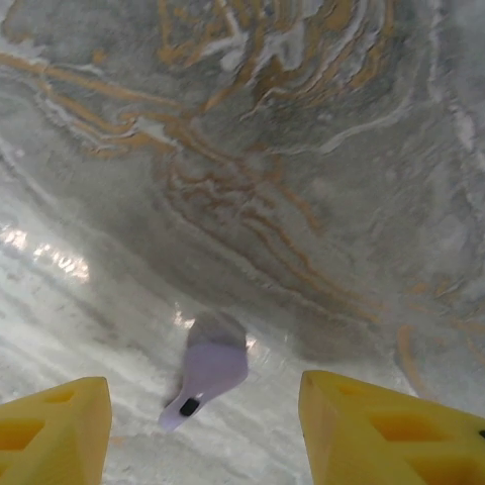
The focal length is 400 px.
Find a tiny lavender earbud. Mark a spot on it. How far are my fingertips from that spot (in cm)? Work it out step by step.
Where the fingertips would meet: pixel (204, 392), depth ≈ 9.3 cm
Tiny lavender earbud: pixel (215, 368), depth ≈ 9.8 cm
Forward = object depth - fingertip depth = 9.8 - 9.3 = 0.5 cm
Right of the fingertips ≈ 0.3 cm
Down from the fingertips ≈ -0.4 cm
Total distance = sqrt(forward^2 + right^2 + down^2) = sqrt(0.5^2 + 0.3^2 + (-0.4)^2) = 0.7 cm
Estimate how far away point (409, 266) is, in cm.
9.3
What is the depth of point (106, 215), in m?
0.095
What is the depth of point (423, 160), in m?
0.085
